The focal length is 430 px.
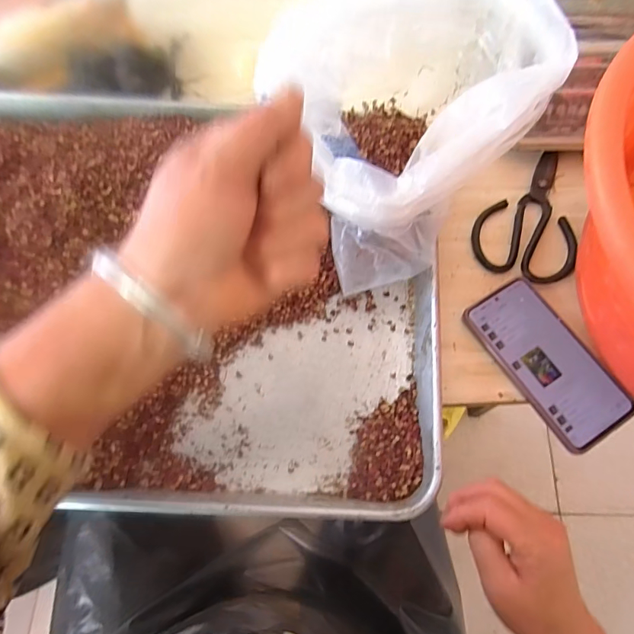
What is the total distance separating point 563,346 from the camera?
390mm

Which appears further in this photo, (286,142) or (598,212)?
(598,212)

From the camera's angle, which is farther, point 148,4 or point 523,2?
point 148,4

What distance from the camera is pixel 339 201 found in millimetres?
354

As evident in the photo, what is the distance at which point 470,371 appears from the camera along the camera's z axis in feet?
1.31

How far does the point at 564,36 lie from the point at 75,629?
0.72m

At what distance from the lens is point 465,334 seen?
41.0 cm

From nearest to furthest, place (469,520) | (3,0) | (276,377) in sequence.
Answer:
(469,520) < (276,377) < (3,0)

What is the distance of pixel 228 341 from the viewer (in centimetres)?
42.1

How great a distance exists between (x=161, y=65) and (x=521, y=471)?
110.5cm

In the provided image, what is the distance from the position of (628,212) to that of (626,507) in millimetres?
1064

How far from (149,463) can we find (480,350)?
318 millimetres

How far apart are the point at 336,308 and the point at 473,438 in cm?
83.1

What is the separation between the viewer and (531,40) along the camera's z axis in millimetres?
392

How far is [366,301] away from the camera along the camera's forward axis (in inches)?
17.13

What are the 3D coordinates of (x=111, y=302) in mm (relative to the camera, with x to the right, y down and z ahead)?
(-92, -5, 206)

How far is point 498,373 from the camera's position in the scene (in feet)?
1.29

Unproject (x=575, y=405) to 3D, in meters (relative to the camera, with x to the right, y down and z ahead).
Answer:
(0.234, 0.081, 0.369)

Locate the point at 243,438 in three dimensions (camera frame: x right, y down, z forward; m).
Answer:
(-0.065, 0.112, 0.390)

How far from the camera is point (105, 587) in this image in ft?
1.51

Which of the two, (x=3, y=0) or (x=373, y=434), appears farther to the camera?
(x=3, y=0)

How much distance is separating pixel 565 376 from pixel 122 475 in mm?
400

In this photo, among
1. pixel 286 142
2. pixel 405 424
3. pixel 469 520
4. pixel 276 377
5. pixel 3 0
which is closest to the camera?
pixel 286 142
